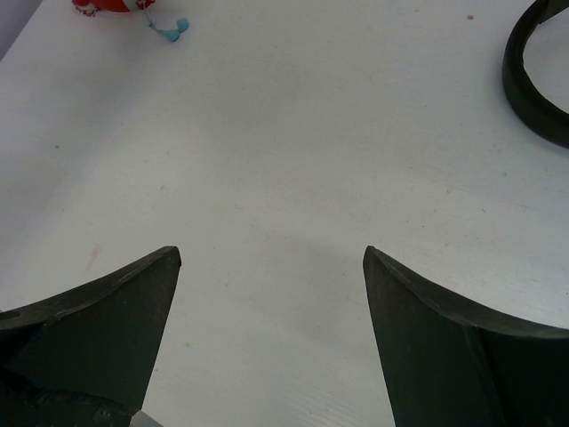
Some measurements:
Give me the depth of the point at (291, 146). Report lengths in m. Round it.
0.37m

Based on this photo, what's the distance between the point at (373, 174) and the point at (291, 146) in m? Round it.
0.09m

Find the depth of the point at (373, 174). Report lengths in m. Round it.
0.33m

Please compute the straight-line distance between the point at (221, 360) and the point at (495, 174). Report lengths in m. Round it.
0.29m

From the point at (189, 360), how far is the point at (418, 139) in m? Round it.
0.30m

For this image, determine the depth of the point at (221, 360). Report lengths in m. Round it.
0.31m

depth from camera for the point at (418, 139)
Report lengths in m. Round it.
0.33m

